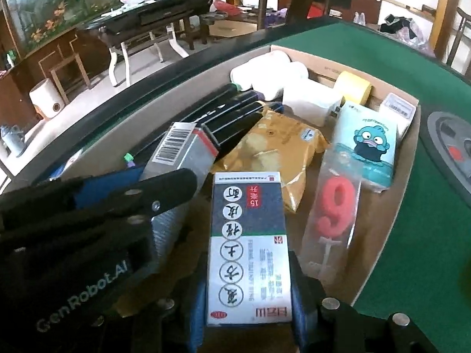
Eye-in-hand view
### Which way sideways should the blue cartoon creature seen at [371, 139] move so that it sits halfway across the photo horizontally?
left

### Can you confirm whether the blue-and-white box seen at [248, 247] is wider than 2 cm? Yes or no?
Yes

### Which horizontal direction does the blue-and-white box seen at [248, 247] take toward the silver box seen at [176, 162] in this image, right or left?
left

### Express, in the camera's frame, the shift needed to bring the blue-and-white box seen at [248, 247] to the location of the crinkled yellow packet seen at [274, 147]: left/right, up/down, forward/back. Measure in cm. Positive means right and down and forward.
[1.7, -5.4, 5.1]

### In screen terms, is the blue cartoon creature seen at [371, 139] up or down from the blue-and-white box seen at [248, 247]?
up

